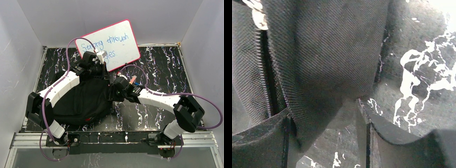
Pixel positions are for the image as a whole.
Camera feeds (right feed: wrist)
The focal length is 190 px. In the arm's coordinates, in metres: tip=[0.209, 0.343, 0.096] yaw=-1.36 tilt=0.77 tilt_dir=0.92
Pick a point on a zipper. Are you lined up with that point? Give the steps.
Zipper: pixel (265, 71)
Spot straight below the gripper: (329, 104)
Error right in the picture ≈ -0.017 m
Error up in the picture ≈ 0.034 m
Picture right, in the arm's axes = (cos(yaw), sin(yaw)) = (cos(-1.36), sin(-1.36)) = (0.209, -0.978)
Picture up, in the arm's axes = (-sin(yaw), cos(yaw)) = (0.978, 0.209)
Move = error right × picture right + error up × picture up = -0.017 × (0.209, -0.978) + 0.034 × (0.978, 0.209) = (0.030, 0.024) m
Goal = tip + move = (0.209, 0.343) + (0.030, 0.024) = (0.239, 0.367) m
Distance to move = √(0.030² + 0.024²) = 0.038 m
Lined up (within 0.02 m)? 0.038 ≥ 0.02, so no
